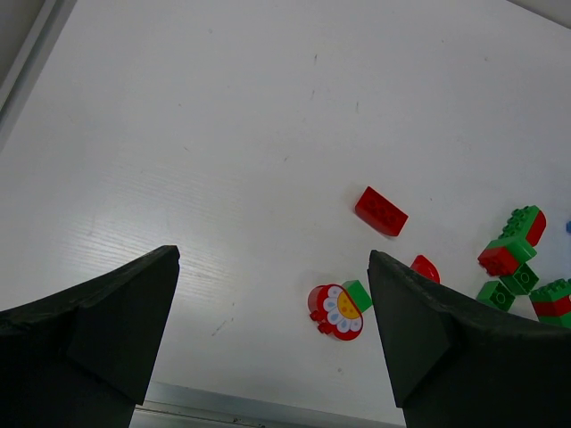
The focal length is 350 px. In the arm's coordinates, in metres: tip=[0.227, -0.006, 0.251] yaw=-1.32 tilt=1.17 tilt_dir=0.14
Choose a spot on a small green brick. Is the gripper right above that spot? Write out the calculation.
Small green brick: at (494, 294)
Going straight down, the gripper lands at: (221, 291)
Gap right in the picture: about 0.338 m
Gap up in the picture: about 0.002 m
Picture right, in the arm's axes = (cos(yaw), sin(yaw)) = (cos(-1.32), sin(-1.32)) = (0.248, -0.969)
Picture up, in the arm's axes = (-sin(yaw), cos(yaw)) = (0.969, 0.248)
Move = gap right * picture right + gap up * picture up = 0.338 * (0.248, -0.969) + 0.002 * (0.969, 0.248) = (0.086, -0.327) m
Goal = tip + move = (0.227, -0.006) + (0.086, -0.327) = (0.313, -0.333) m
Distance to move = sqrt(0.086^2 + (-0.327)^2) = 0.338 m
Lined up (within 0.02 m)? 0.338 >= 0.02, so no
